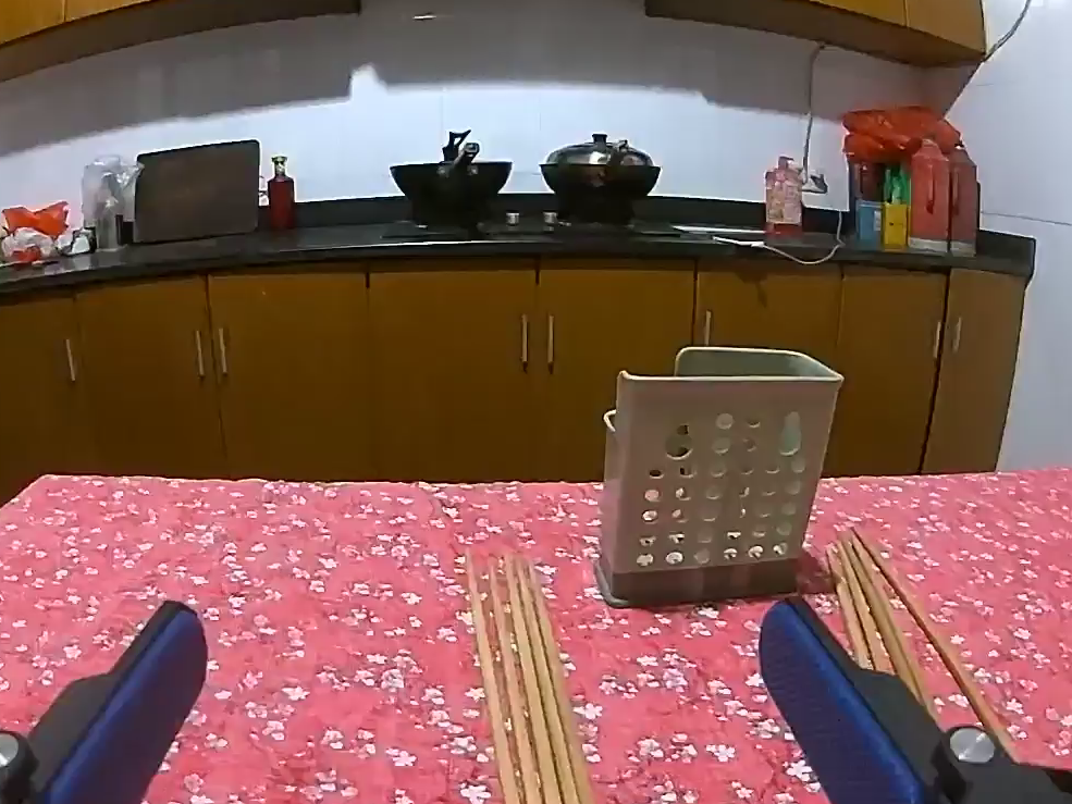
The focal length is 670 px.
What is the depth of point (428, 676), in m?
0.331
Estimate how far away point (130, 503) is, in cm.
50.7
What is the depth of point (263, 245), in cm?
156.1
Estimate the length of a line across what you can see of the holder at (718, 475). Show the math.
Physical span ≈ 15.8 cm
Edge pixels: (712, 601), (726, 347)
Apparent span = √((726 - 712)² + (601 - 347)²) = 254 px
